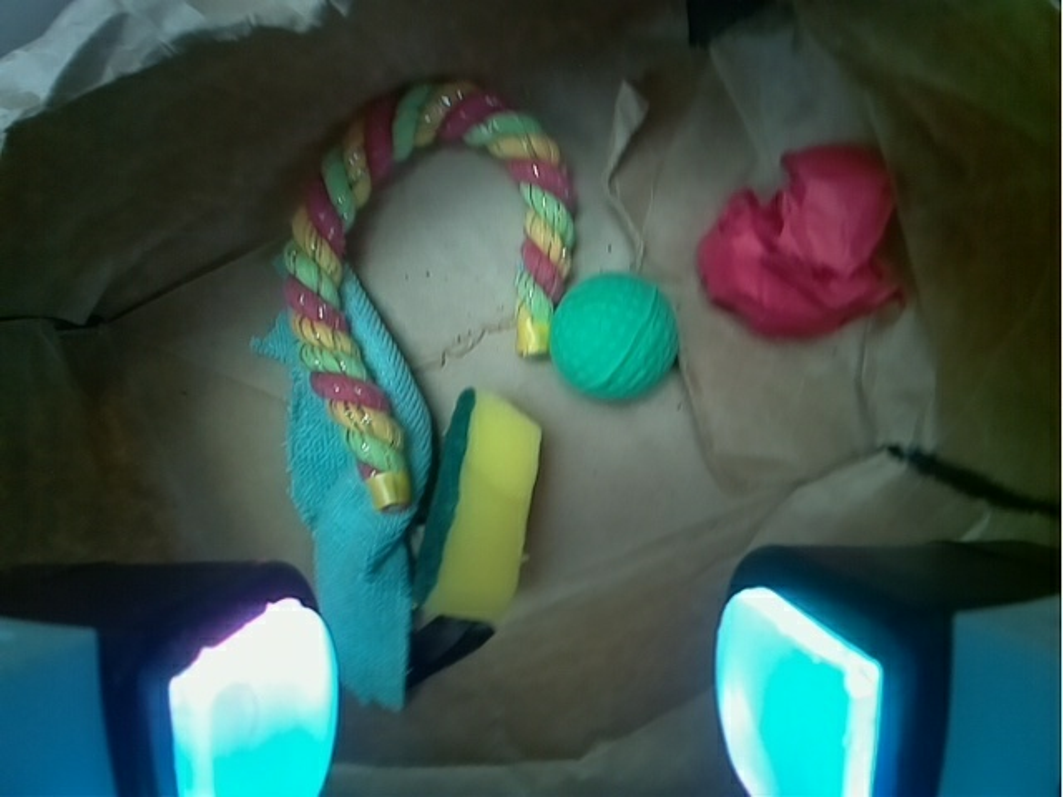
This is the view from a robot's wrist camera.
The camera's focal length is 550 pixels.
Question: Pulling the teal cloth at <359, 540> to centre it in the picture: is the trailing edge its right or left side?
Answer: left

Question: If the image were rotated a full 360 degrees, which side would the teal cloth at <359, 540> be on, right or left?
Answer: left

